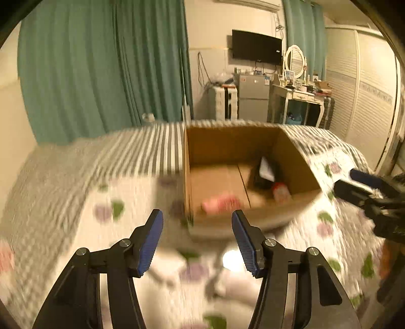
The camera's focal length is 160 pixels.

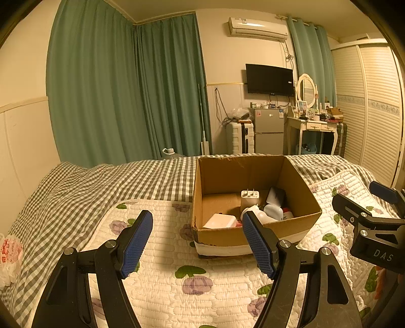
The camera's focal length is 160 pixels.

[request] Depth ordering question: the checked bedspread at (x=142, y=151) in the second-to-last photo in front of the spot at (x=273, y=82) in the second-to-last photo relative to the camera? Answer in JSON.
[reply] {"result": true}
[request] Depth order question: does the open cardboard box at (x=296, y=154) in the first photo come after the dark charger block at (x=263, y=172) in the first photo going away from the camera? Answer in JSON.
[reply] {"result": false}
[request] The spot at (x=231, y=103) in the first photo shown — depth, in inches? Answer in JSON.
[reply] {"result_in": 63.6}
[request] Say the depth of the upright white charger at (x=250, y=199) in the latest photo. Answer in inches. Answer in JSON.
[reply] {"result_in": 12.3}
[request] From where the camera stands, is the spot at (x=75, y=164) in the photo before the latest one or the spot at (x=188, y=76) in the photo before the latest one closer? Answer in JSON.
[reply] {"result": "spot at (x=75, y=164) in the photo before the latest one"}
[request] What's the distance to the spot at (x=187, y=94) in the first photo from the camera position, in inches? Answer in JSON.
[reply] {"result_in": 76.9}
